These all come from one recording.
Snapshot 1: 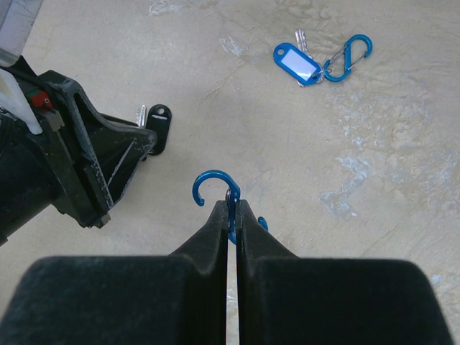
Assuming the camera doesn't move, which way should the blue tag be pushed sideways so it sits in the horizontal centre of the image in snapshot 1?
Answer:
Left.
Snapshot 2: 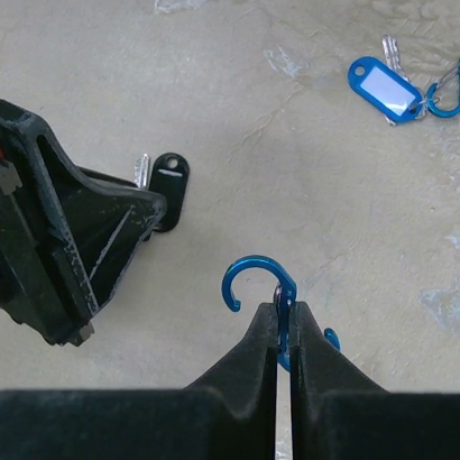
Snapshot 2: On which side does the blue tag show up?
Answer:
Right.
